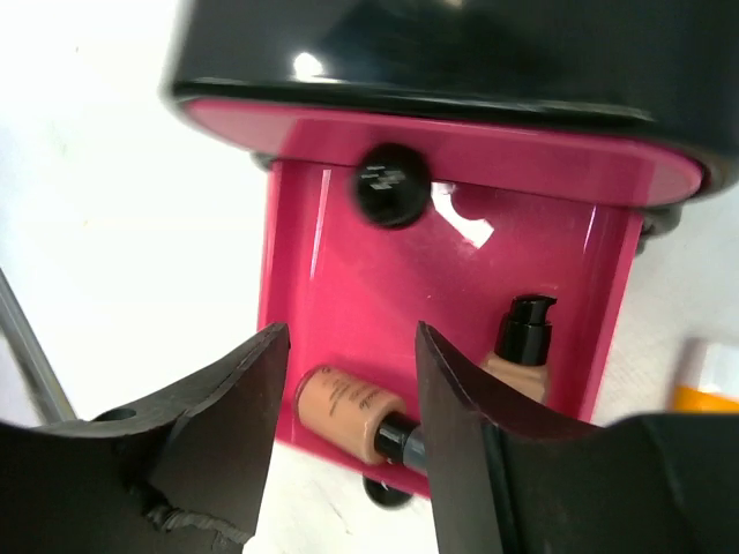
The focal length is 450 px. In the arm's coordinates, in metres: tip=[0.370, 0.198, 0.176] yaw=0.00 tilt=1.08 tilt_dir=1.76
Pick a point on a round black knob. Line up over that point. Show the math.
Round black knob: at (394, 176)
Spot straight below the gripper: (439, 347)
Gap right in the image ≈ 0.017 m, ignoring height (the point only appears left of the landing spot because of the viewpoint)
Gap up in the image ≈ 0.050 m
Image right, in the arm's axes = (cos(yaw), sin(yaw)) = (cos(0.00), sin(0.00)) = (1.000, 0.000)
Image up, in the arm's axes = (-sin(yaw), cos(yaw)) = (0.000, 1.000)
Move = gap right × image right + gap up × image up = 0.017 × (1.000, 0.000) + 0.050 × (0.000, 1.000) = (0.017, 0.050) m
New position = tip + move = (0.370, 0.198) + (0.017, 0.050) = (0.387, 0.248) m
Distance to move = √(0.017² + 0.050²) = 0.053 m
Already lined up (within 0.02 m)? 0.053 ≥ 0.02, so no
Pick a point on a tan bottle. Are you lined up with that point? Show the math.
Tan bottle: at (344, 409)
Spot straight below the gripper: (439, 347)
Gap right in the image ≈ -0.033 m
Gap up in the image ≈ -0.033 m
Image right, in the arm's axes = (cos(yaw), sin(yaw)) = (cos(0.00), sin(0.00)) = (1.000, 0.000)
Image up, in the arm's axes = (-sin(yaw), cos(yaw)) = (0.000, 1.000)
Move = gap right × image right + gap up × image up = -0.033 × (1.000, 0.000) + (-0.033) × (0.000, 1.000) = (-0.033, -0.033) m
New position = tip + move = (0.370, 0.198) + (-0.033, -0.033) = (0.337, 0.165) m
Distance to move = √((-0.033)² + (-0.033)²) = 0.047 m
Lined up (within 0.02 m)? 0.047 ≥ 0.02, so no
